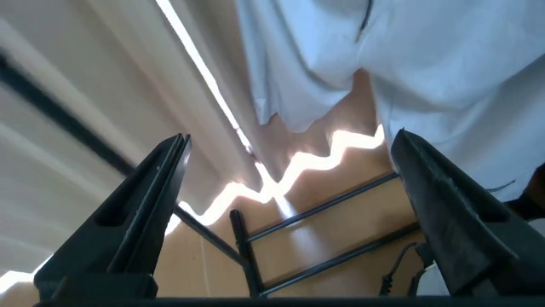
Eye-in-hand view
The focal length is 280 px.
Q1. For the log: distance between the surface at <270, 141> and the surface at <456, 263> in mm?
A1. 706

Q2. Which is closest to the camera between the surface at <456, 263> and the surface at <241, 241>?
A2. surface at <456, 263>

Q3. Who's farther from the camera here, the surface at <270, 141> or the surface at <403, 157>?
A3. surface at <270, 141>

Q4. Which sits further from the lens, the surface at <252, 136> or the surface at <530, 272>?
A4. surface at <252, 136>

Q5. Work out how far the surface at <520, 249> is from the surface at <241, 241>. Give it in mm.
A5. 841

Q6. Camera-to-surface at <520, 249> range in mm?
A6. 88

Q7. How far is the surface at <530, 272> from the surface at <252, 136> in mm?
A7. 690

